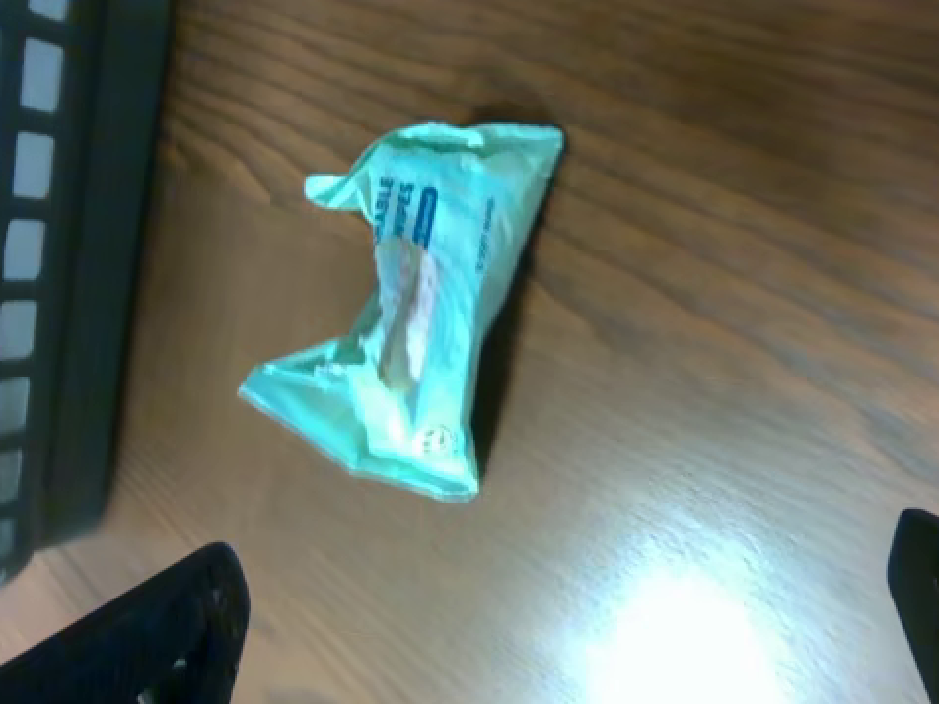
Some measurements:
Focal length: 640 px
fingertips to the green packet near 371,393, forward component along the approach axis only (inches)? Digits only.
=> 3.9
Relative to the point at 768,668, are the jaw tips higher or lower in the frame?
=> higher
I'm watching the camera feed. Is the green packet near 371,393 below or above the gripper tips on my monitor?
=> above
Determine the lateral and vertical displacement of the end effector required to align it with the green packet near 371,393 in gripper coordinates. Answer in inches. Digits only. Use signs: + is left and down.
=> 2.1, 0.8
